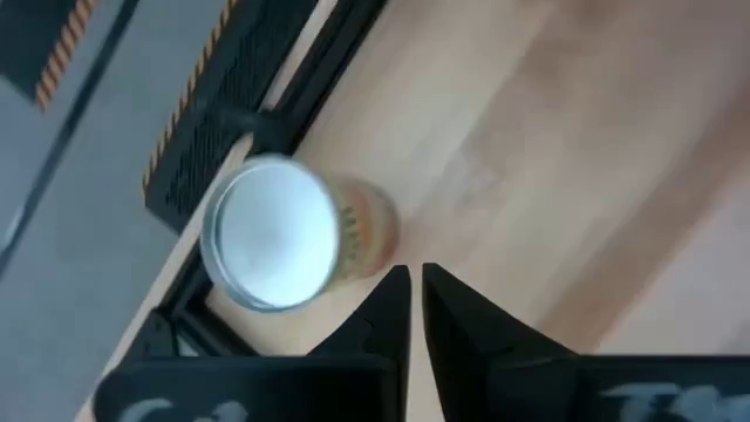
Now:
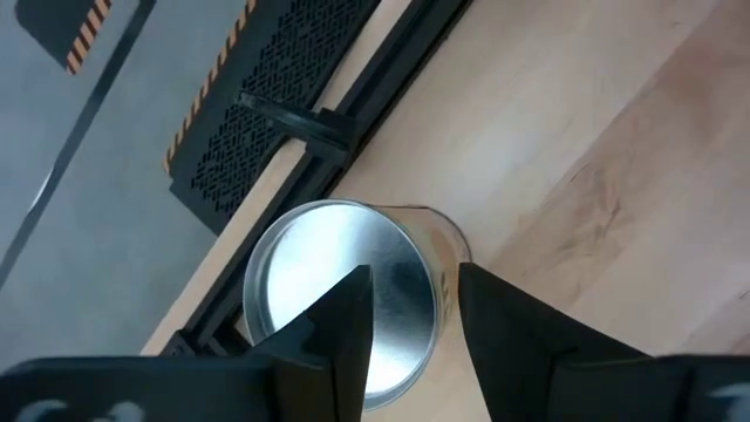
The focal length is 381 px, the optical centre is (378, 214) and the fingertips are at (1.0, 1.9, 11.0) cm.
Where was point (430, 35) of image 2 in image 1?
[348, 41]
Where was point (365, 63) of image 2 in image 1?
[297, 70]
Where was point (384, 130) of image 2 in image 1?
[317, 124]
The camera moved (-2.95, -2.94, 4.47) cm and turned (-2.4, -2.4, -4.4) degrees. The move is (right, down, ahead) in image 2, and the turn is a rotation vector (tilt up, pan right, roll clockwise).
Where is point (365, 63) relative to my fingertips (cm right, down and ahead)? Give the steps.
Same point in image 1: (297, 70)
Lens distortion: small
Without the rotation = (297, 70) rotated by (2.4, 2.4, 4.4) degrees = (324, 47)
Parallax in x = 324 − 365 = -41 px
Pixels from centre = 324 − 378 = -54 px
Depth = (focal length × move right − pixels from centre × move ahead) ÷ parallax = (381 × (-2.95) − (-54) × 4.47) ÷ (-41) = (-1123.95 − (-241.38)) ÷ (-41) = -882.57 ÷ (-41) = 21.5 cm
Right of the camera = (x − centre x) × depth ÷ focal length = (365 − 378) × 21.5 ÷ 381 = -0.7 cm
Down from the camera = (y − centre y) × depth ÷ focal length = (63 − 214) × 21.5 ÷ 381 = -8.5 cm
Offset = (right, down, depth) − fingertips = (-0.7, -8.5, 21.5) − (1.0, 1.9, 11.0) = (-1.7, -10.4, 10.5) cm
Is that point where the fingertips would close? no
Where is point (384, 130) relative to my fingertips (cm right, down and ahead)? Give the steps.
Same point in image 1: (317, 124)
Lens distortion: small
Without the rotation = (317, 124) rotated by (2.4, 2.4, 4.4) degrees = (340, 104)
Parallax in x = 340 − 384 = -44 px
Pixels from centre = 340 − 378 = -38 px
Depth = (focal length × move right − pixels from centre × move ahead) ÷ parallax = (381 × (-2.95) − (-38) × 4.47) ÷ (-44) = (-1123.95 − (-169.86)) ÷ (-44) = -954.09 ÷ (-44) = 21.7 cm
Right of the camera = (x − centre x) × depth ÷ focal length = (384 − 378) × 21.7 ÷ 381 = 0.3 cm
Down from the camera = (y − centre y) × depth ÷ focal length = (130 − 214) × 21.7 ÷ 381 = -4.8 cm
Offset = (right, down, depth) − fingertips = (0.3, -4.8, 21.7) − (1.0, 1.9, 11.0) = (-0.7, -6.7, 10.7) cm
Is that point where the fingertips would close? no
